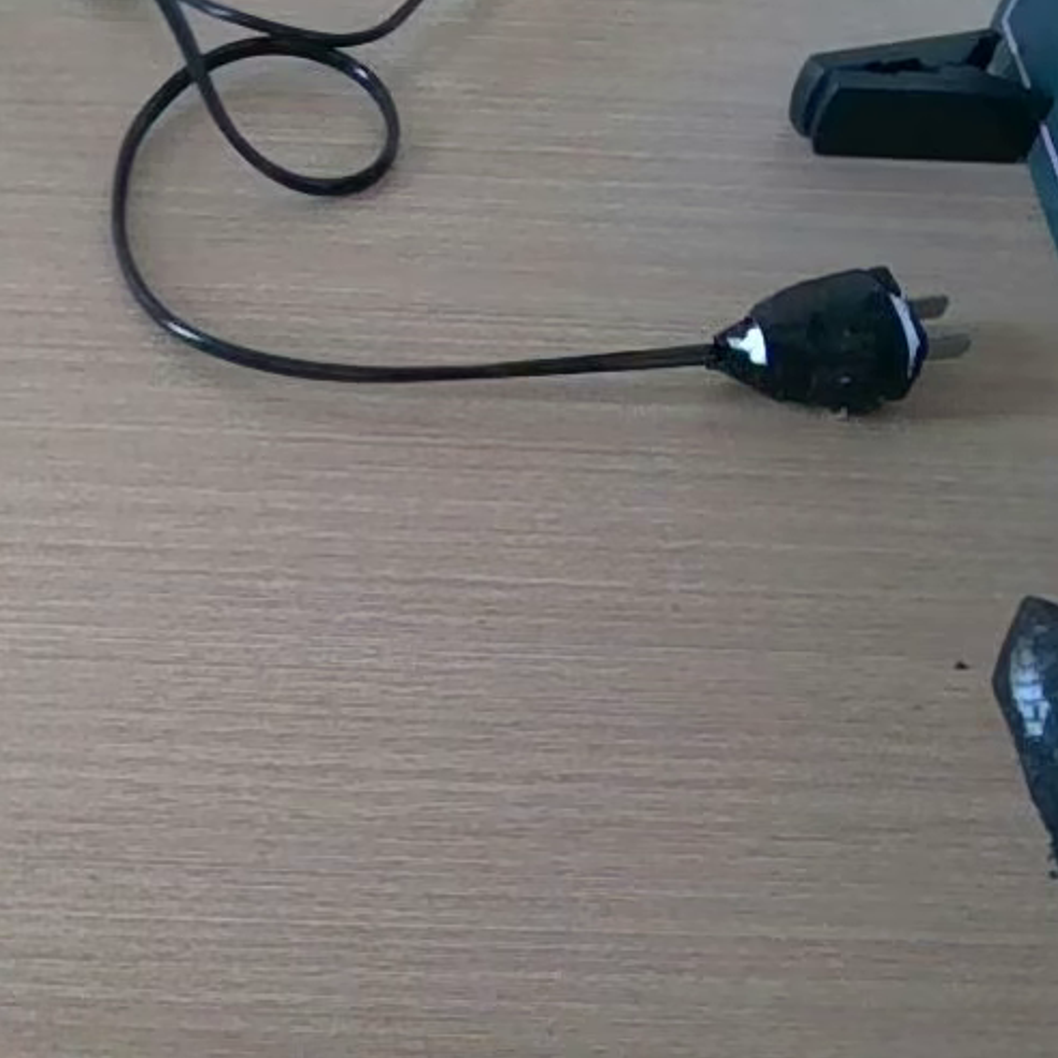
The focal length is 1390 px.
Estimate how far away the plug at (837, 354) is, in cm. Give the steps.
Actual span ~ 3.6 cm
Endpoints: (802, 283), (867, 412)
Apparent span = sqrt((867 - 802)**2 + (412 - 283)**2) = 144 px
Depth = focal length * actual span / apparent span = 1390 * 3.6 / 144 = 34.8 cm
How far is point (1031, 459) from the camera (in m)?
0.355
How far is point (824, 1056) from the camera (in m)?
0.269
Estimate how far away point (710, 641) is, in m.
0.319
